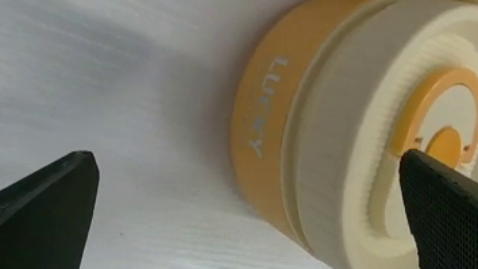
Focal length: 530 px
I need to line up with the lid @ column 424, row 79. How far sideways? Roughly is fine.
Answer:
0.06 m to the right
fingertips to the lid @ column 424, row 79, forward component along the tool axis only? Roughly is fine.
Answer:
Approximately 0.05 m
